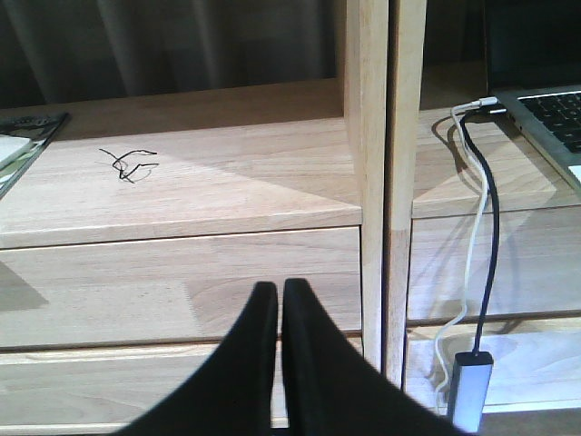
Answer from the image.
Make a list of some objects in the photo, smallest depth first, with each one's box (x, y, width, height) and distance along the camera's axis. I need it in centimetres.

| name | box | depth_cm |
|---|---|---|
| white power adapter | [448, 352, 46, 81] | 45.1 |
| black wire | [99, 148, 60, 35] | 47.8 |
| laptop | [484, 0, 97, 194] | 49.0 |

